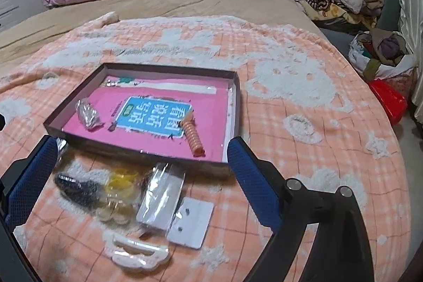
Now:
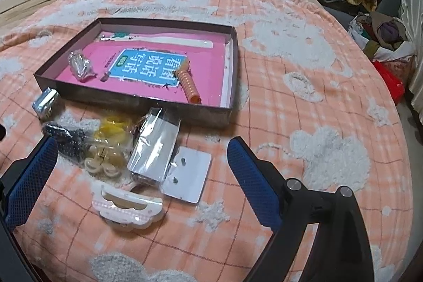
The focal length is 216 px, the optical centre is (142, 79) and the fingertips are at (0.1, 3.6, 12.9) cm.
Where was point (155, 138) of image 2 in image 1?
[161, 191]
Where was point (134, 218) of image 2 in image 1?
[143, 262]
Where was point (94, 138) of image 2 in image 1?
[104, 193]
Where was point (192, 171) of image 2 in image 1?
[195, 220]
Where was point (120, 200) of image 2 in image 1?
[130, 247]
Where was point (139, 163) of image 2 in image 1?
[147, 214]
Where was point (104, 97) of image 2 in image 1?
[112, 149]
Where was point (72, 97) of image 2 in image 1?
[81, 146]
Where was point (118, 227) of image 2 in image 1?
[128, 269]
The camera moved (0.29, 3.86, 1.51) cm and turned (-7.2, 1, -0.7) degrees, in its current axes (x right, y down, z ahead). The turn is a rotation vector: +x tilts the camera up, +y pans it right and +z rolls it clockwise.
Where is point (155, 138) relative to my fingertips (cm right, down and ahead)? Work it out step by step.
In image 1: (161, 191)
Lens distortion: too large to triangulate
Estimated depth ≈ 22.9 cm
Right of the camera ≈ 1.4 cm
Down from the camera ≈ 6.5 cm
From the fingertips = (right, down, depth) − fingertips = (1.4, 6.5, 22.9) − (0.1, 3.6, 12.9) = (1.3, 2.9, 10.0) cm
If I closed now, would that point be between the fingertips? no
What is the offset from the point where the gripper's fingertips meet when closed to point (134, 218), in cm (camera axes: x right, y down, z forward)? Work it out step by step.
In image 1: (143, 262)
Lens distortion: too large to triangulate
Estimated depth ≈ 16.6 cm
Right of the camera ≈ -0.7 cm
Down from the camera ≈ 12.6 cm
From the fingertips = (right, down, depth) − fingertips = (-0.7, 12.6, 16.6) − (0.1, 3.6, 12.9) = (-0.8, 9.0, 3.7) cm
If I closed now, would that point be between the fingertips? no
